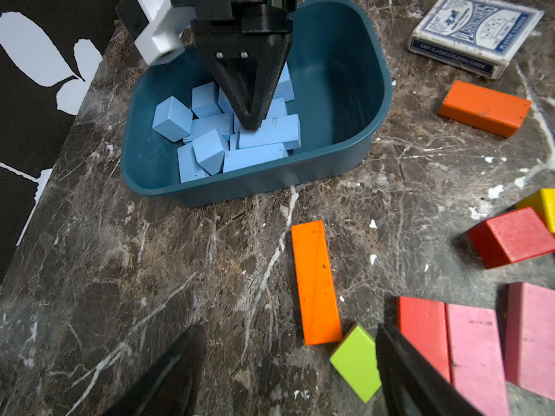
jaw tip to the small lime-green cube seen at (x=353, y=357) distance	87 mm
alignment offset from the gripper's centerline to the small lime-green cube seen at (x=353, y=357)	right by 44 mm, then down by 68 mm
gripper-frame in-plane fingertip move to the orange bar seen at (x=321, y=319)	right by 27 mm, then down by 69 mm
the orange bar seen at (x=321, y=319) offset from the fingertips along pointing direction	60 mm
